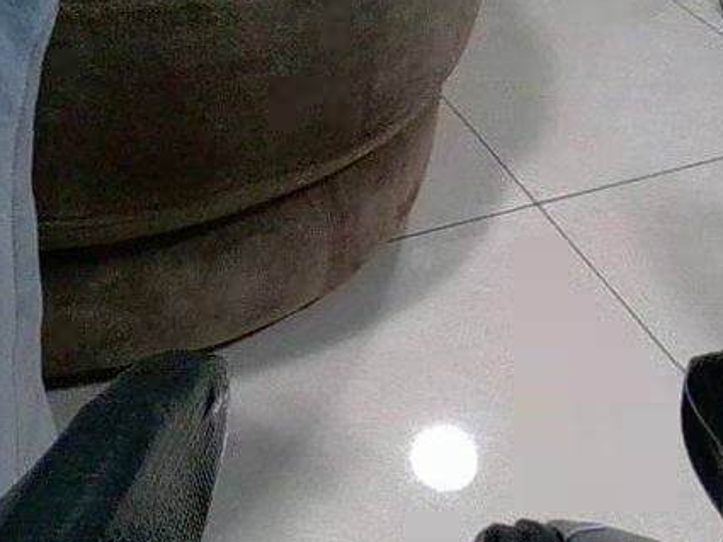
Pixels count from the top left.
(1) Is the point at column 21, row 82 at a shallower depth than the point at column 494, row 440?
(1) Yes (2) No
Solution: (1) Yes
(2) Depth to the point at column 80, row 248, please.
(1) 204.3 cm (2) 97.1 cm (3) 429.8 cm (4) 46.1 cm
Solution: (4) 46.1 cm
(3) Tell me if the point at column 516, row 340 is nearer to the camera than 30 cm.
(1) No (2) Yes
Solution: (1) No
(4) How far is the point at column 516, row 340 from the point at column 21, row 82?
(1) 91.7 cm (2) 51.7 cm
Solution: (2) 51.7 cm
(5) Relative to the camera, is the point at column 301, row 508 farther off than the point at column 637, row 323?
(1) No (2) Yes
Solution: (1) No
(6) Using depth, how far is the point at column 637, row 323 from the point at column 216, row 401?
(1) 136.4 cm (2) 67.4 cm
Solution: (2) 67.4 cm
